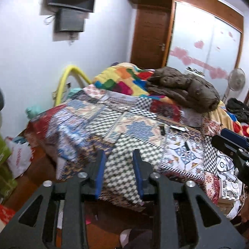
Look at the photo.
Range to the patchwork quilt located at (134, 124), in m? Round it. About 0.57 m.
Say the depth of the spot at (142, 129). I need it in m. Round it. It's about 0.54 m away.
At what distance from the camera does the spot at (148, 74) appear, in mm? It's 1049 mm away.
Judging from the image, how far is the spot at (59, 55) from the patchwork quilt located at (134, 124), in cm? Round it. 116 cm
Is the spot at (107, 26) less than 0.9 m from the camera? nope
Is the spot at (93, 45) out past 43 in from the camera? yep
